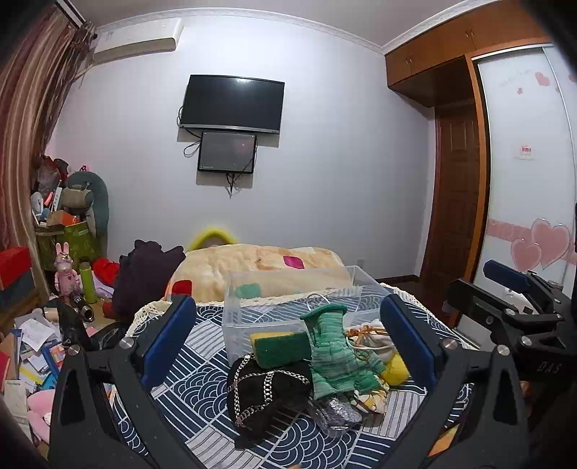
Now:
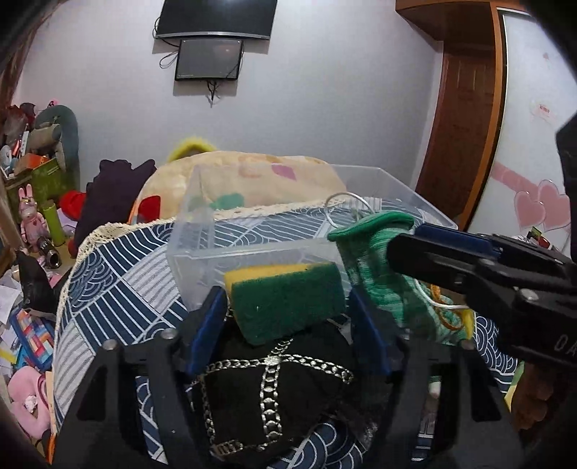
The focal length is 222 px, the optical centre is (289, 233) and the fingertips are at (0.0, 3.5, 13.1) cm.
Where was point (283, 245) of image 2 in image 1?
[284, 322]
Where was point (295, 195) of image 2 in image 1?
[302, 284]
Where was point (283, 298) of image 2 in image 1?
[279, 348]
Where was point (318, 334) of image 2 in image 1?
[296, 366]
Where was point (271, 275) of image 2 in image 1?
[274, 336]
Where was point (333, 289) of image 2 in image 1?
[305, 344]
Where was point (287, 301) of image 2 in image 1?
[281, 349]
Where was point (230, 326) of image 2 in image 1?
[251, 361]
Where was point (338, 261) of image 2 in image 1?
[307, 330]
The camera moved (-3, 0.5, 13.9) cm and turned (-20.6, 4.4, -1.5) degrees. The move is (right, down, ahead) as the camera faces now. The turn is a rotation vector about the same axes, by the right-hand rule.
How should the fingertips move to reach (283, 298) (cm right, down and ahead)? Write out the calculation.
Match in image 1: (279, 348)
Lens distortion: too large to triangulate
Depth ≈ 11.1 cm
Right of the camera = (x - centre x) · depth / focal length = (283 - 289) · 11.1 / 222 = -0.3 cm
Down from the camera = (y - centre y) · depth / focal length = (298 - 233) · 11.1 / 222 = 3.2 cm
From the fingertips = (right, down, depth) - fingertips = (-0.3, 3.2, 11.1) - (0.0, 3.5, 13.1) = (-0.3, -0.3, -2.0) cm
Between the fingers? yes
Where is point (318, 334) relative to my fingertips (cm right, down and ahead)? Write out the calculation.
Match in image 1: (296, 366)
Lens distortion: too large to triangulate
Depth ≈ 11.2 cm
Right of the camera ≈ 1.6 cm
Down from the camera ≈ 5.6 cm
From the fingertips = (right, down, depth) - fingertips = (1.6, 5.6, 11.2) - (0.0, 3.5, 13.1) = (1.6, 2.1, -1.9) cm
Between the fingers? maybe
